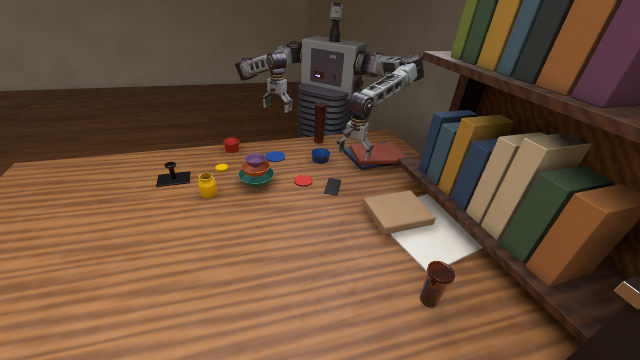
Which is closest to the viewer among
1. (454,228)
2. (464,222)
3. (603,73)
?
(603,73)

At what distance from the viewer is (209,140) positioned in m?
3.22

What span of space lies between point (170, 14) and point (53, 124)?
2138 mm

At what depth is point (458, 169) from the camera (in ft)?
3.38

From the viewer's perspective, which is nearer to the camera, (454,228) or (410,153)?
(454,228)

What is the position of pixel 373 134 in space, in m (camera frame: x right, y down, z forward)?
(0.324, -0.276, 1.774)

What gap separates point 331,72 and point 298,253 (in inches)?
45.91

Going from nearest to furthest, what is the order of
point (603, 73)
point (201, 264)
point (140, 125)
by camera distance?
point (603, 73) < point (201, 264) < point (140, 125)

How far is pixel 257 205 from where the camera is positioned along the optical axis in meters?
1.16

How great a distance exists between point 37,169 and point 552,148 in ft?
6.20

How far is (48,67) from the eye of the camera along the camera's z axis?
4088mm

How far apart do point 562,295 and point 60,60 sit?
18.869 ft

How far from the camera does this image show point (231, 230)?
3.390 feet

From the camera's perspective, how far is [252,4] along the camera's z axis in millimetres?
4435

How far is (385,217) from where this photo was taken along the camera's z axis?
1065 millimetres

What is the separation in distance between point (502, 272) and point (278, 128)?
3.01m

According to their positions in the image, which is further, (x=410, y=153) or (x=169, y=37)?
(x=169, y=37)

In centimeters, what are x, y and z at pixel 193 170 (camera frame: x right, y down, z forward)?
(-57.7, -4.3, 133.3)

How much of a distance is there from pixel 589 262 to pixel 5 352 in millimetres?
1445

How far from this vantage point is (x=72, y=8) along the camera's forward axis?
12.577ft

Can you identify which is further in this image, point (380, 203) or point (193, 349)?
point (380, 203)

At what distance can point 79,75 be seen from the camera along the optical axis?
13.937 feet

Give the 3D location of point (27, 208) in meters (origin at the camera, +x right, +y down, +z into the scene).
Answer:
(-1.064, 0.104, 1.064)
